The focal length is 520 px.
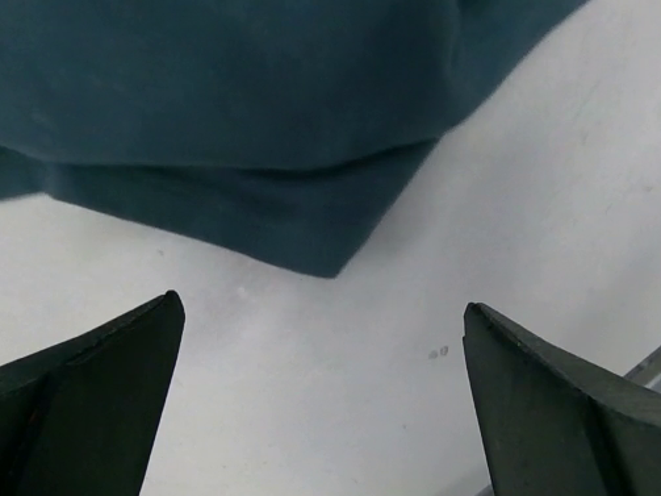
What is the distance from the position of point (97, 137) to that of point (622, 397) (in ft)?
0.53

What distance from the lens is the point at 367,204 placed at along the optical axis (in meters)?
0.20

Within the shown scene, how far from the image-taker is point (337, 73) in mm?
166

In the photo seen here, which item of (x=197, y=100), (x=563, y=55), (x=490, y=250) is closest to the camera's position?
(x=197, y=100)

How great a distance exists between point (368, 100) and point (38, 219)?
5.01 inches

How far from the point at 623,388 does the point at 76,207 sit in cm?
18.2

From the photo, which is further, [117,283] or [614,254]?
[614,254]

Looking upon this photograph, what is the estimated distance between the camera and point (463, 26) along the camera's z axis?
6.89 inches

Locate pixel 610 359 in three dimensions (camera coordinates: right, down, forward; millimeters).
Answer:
(138, 55, 249)

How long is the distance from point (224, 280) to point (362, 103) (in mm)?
89

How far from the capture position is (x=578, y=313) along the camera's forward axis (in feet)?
0.78

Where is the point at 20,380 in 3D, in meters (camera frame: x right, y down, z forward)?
(-0.051, 0.022, 0.085)

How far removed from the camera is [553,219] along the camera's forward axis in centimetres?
21.8

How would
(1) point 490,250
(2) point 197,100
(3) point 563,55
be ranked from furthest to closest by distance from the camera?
1. (1) point 490,250
2. (3) point 563,55
3. (2) point 197,100

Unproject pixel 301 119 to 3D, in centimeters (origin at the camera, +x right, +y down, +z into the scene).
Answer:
(-1.0, -4.3, 17.1)

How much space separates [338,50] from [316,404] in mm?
152

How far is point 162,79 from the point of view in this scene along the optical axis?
0.16 m

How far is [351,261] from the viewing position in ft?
0.70

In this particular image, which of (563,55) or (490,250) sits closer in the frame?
(563,55)

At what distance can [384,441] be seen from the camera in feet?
0.81

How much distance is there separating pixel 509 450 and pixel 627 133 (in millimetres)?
160

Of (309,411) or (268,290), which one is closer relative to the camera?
(268,290)

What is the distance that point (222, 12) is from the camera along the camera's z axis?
15.5 cm
